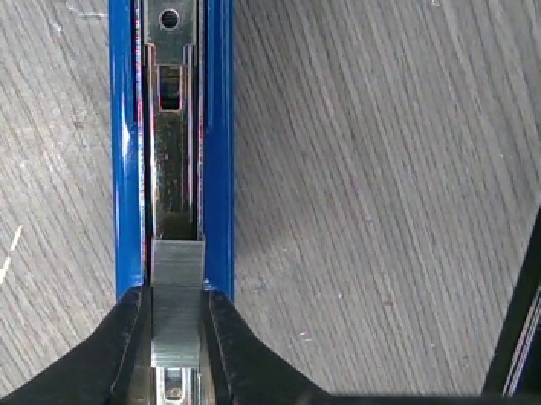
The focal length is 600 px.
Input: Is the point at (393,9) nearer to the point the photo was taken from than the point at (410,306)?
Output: Yes
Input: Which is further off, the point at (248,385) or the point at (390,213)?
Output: point at (390,213)
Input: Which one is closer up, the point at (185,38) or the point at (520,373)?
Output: point at (185,38)
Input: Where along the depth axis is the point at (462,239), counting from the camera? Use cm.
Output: 19.0
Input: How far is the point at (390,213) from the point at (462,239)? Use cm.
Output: 2.4
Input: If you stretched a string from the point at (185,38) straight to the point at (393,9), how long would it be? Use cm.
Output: 6.1
